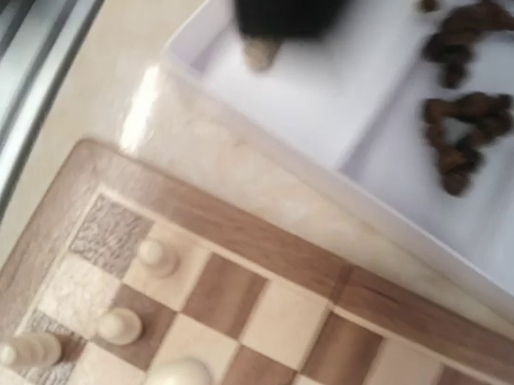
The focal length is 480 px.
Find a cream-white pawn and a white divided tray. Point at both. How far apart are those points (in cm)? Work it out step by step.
Cream-white pawn: at (120, 326), depth ≈ 18.0 cm
White divided tray: at (335, 108), depth ≈ 25.9 cm
Offset in the image plane ≈ 13.8 cm
Depth offset = 25.9 − 18.0 = 7.9 cm
Straight-line distance = √(offset in the image plane² + depth offset²) = √(13.8² + 7.9²) = 15.9 cm
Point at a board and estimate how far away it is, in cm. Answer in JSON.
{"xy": [273, 311], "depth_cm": 20.5}
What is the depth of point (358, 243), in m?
0.239
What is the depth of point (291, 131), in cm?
25.4
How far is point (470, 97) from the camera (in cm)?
24.6
